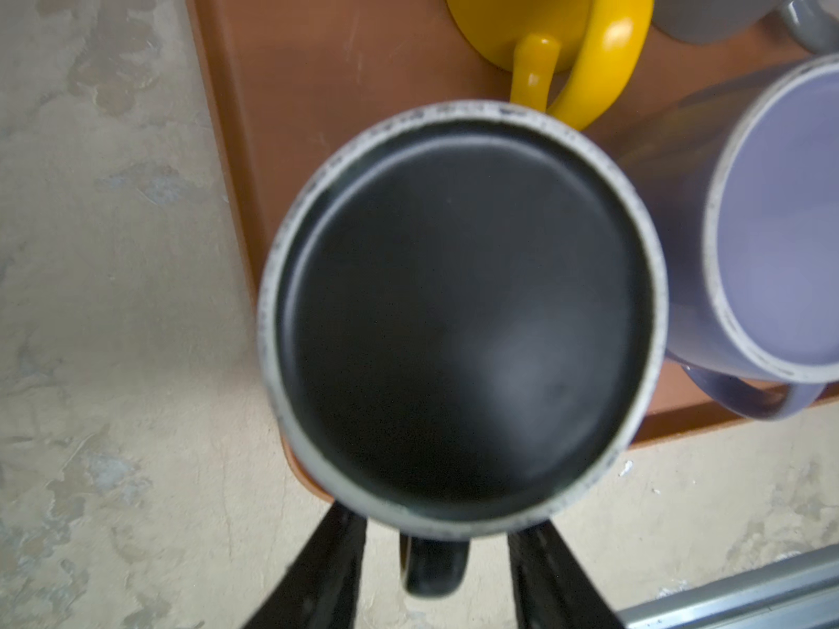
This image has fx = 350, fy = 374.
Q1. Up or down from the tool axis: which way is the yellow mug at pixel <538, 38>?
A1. up

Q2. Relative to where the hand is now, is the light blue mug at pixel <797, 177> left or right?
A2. right

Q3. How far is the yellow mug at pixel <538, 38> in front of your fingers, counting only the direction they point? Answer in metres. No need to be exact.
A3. 0.09 m

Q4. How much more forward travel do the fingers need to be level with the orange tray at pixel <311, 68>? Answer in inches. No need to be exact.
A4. 4 in

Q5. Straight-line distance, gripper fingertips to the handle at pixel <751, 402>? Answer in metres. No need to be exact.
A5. 0.13 m

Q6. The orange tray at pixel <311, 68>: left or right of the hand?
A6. left

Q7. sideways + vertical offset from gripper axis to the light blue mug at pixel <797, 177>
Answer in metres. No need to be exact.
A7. 0.09 m right, then 0.08 m up

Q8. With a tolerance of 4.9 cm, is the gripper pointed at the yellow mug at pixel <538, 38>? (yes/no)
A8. no

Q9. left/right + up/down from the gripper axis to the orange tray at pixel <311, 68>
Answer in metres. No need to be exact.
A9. 0.05 m left, then 0.10 m up

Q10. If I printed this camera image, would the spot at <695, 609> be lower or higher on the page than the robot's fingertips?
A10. lower

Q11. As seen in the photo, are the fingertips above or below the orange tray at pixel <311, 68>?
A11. below

